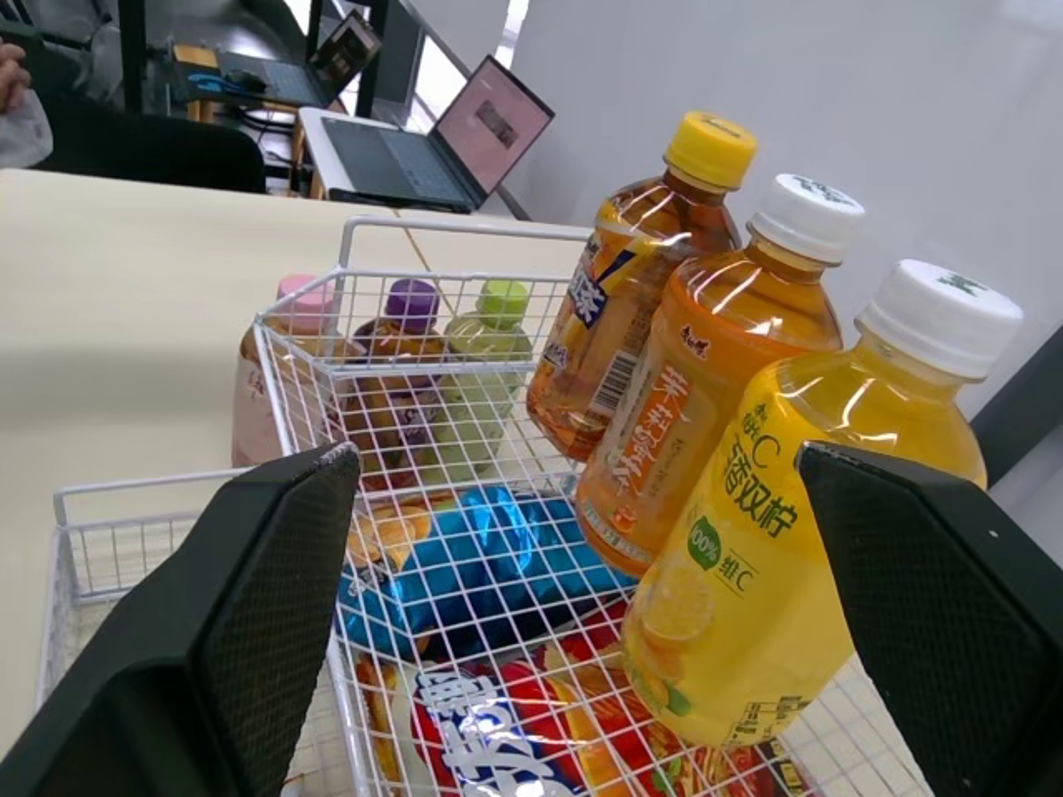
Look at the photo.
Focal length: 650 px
Question: If you cropped inward from the right edge of this photo, which would be cut off first, the yellow-capped bottle at (736, 635) or the pink cap at (319, 298)?
Answer: The yellow-capped bottle.

Question: Treating the image as a 2D array with row 0 at the bottom, is the pink cap at (319, 298) in a higher-numbered row than the yellow-capped bottle at (736, 635)?
Answer: Yes.

Question: Which half of the photo could be discarded by mistake without losing the yellow-capped bottle at (736, 635), right or left?
Answer: Left.

Question: Counting the lime cap at (710, 148) and the pink cap at (319, 298), how many lie further right in the image than the pink cap at (319, 298): none or one?
Answer: One.

Question: Which would a tape measure from the camera show a bigger reading for, the purple cap at (411, 306) or the yellow-capped bottle at (736, 635)?
Answer: The purple cap.

Question: If this image loads line by line from the top down, which of the pink cap at (319, 298) or the lime cap at (710, 148) appears on screen first?
Answer: The lime cap.

